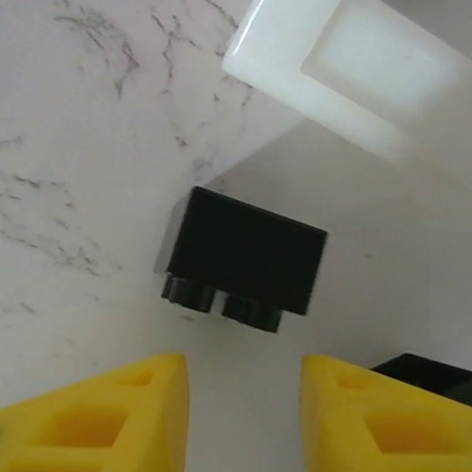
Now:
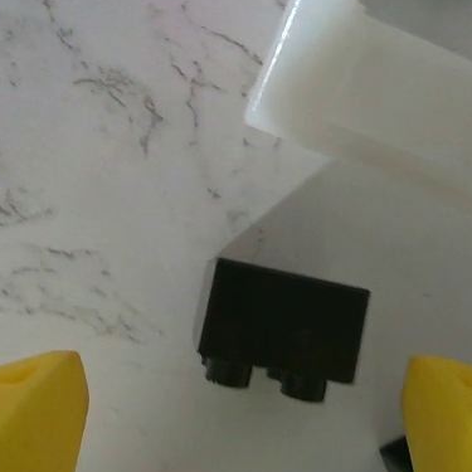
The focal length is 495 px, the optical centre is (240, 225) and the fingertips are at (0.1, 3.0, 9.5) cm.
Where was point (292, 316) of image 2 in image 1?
[253, 250]
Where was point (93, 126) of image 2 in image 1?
[70, 63]
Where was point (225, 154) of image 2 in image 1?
[196, 106]
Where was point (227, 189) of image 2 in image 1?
[194, 139]
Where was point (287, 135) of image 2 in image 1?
[262, 83]
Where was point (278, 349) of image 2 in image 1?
[241, 276]
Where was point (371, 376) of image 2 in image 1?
[317, 317]
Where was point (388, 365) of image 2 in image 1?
[332, 309]
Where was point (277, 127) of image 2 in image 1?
[254, 74]
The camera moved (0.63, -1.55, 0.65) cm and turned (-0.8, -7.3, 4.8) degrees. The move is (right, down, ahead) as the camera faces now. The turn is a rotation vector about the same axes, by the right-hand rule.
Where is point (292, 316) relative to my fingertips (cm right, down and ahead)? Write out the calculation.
In image 1: (253, 250)
Lens distortion: small
With the camera's turn undone = (253, 250) rotated by (0.8, 7.3, -4.8) degrees = (318, 239)
Shift in y = 239 - 316 = -77 px
Pixels from centre = 239 - 225 = 14 px
Depth = (focal length * move down - pixels from centre * move ahead) / shift = (495 * (-1.55) - 14 * 0.65) / (-77) = (-767.25 - 9.1) / (-77) = -776.35 / (-77) = 10.1 cm
Right of the camera = (x - centre x) * depth / focal length = (292 - 240) * 10.1 / 495 = 1.1 cm
Down from the camera = (y - centre y) * depth / focal length = (316 - 225) * 10.1 / 495 = 1.9 cm
Offset = (right, down, depth) - fingertips = (1.1, 1.9, 10.1) - (0.1, 3.0, 9.5) = (1.0, -1.1, 0.6) cm
If I closed now, would that point be between the fingertips? maybe
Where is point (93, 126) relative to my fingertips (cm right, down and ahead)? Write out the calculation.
In image 1: (70, 63)
Lens distortion: small
With the camera's turn undone = (70, 63) rotated by (0.8, 7.3, -4.8) degrees = (125, 73)
Shift in y = 73 - 126 = -53 px
Pixels from centre = 73 - 225 = -152 px
Depth = (focal length * move down - pixels from centre * move ahead) / shift = (495 * (-1.55) - (-152) * 0.65) / (-53) = (-767.25 - (-98.8)) / (-53) = -668.45 / (-53) = 12.6 cm
Right of the camera = (x - centre x) * depth / focal length = (93 - 240) * 12.6 / 495 = -3.7 cm
Down from the camera = (y - centre y) * depth / focal length = (126 - 225) * 12.6 / 495 = -2.5 cm
Offset = (right, down, depth) - fingertips = (-3.7, -2.5, 12.6) - (0.1, 3.0, 9.5) = (-3.8, -5.5, 3.1) cm
If I closed now, would that point be between the fingertips? no
